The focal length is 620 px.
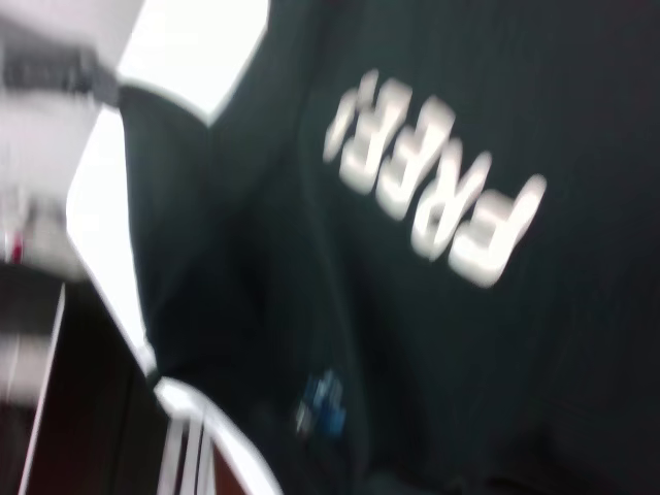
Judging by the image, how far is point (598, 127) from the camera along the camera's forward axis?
0.292m

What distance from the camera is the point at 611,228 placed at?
27.5 cm

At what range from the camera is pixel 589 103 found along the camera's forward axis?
0.982ft

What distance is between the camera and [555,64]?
12.56 inches

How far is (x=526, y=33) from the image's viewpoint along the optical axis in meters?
0.338

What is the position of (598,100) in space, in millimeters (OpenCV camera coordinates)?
(123, -70, 296)

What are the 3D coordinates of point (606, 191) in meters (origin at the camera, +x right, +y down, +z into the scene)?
(0.120, -0.026, 0.281)

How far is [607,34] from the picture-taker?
11.91 inches

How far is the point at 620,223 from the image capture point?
0.272m

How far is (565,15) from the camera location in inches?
12.70

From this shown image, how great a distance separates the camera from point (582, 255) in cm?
28.1

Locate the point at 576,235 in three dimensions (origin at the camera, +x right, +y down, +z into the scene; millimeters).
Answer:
(109, -6, 285)
